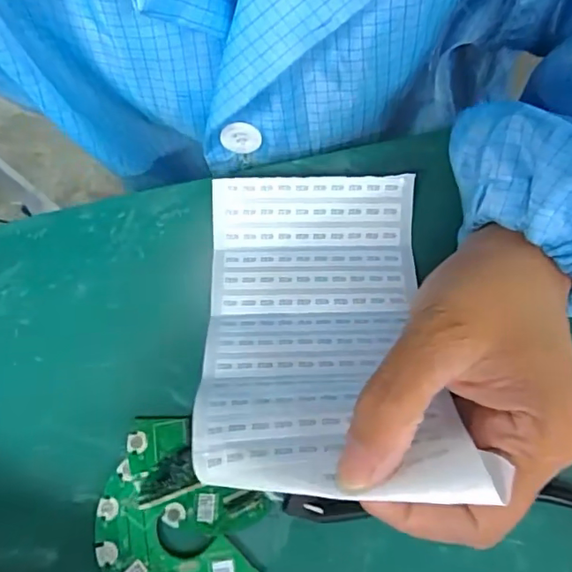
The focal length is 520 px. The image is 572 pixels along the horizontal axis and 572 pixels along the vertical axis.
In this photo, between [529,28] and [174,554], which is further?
[529,28]

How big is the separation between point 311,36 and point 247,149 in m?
0.073

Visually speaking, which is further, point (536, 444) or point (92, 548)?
point (92, 548)

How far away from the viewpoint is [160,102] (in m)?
0.233

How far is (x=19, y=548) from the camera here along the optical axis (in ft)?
0.697

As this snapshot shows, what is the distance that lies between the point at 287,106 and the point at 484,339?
137 millimetres

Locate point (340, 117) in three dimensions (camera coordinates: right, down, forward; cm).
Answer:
(2.5, -7.8, 23.9)

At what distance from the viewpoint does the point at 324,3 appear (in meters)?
0.181

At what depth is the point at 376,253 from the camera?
0.233 meters

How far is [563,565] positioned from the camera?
8.02 inches

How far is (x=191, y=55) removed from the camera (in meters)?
0.216

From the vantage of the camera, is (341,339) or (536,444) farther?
(341,339)

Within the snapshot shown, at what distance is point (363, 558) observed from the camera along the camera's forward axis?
0.206 meters

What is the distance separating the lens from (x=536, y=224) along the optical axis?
169mm

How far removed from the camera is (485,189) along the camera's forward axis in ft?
0.599

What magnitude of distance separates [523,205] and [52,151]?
116.8 centimetres

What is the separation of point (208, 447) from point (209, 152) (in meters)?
0.147

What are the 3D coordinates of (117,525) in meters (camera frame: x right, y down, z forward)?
(-0.068, 0.097, 0.210)

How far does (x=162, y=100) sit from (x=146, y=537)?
186 millimetres

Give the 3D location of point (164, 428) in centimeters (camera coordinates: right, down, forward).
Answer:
(-5.1, 6.0, 21.8)

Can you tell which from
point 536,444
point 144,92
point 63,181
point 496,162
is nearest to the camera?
point 536,444

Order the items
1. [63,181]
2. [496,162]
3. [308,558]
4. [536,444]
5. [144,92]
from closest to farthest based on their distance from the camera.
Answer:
[536,444] → [496,162] → [308,558] → [144,92] → [63,181]
